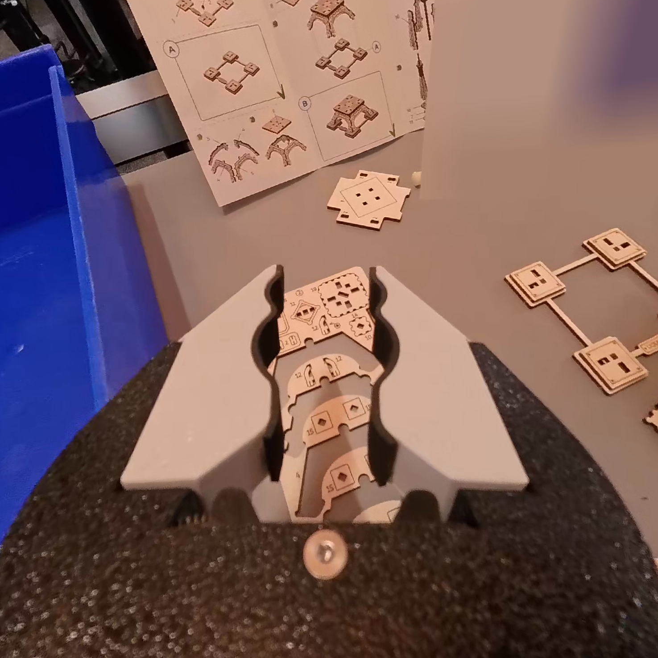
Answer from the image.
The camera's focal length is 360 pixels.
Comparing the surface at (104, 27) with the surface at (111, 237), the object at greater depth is the surface at (104, 27).
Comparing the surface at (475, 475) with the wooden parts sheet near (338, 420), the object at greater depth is the wooden parts sheet near (338, 420).
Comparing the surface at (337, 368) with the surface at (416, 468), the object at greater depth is the surface at (337, 368).
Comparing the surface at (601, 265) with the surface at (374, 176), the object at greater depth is the surface at (374, 176).
